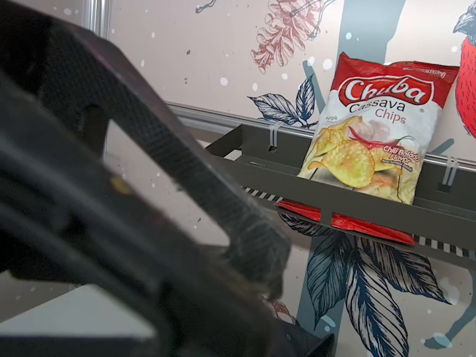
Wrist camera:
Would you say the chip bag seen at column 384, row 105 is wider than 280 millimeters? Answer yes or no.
No
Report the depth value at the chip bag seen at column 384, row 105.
45.5 centimeters or so.
